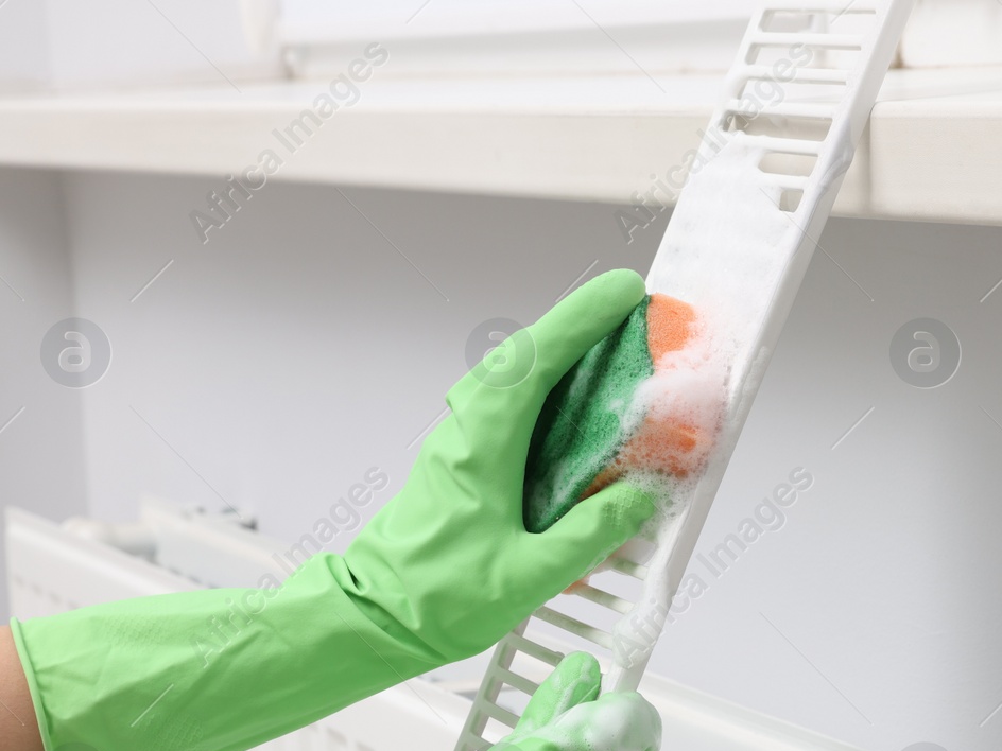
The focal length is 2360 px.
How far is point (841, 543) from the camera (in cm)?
95.6
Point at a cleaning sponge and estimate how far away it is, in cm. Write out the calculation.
Pixel: (631, 415)
Edges: (525, 528), (712, 328)
Span in pixels = sqrt((712 - 525)^2 + (528 - 328)^2) = 274 px
True span ≈ 9.2 cm
Depth = focal length * true span / span in pixels = 2360 * 9.2 / 274 = 79.2 cm
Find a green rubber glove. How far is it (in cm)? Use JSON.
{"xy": [339, 603], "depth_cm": 82.8}
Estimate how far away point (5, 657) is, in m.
0.850
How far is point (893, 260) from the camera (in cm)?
91.7
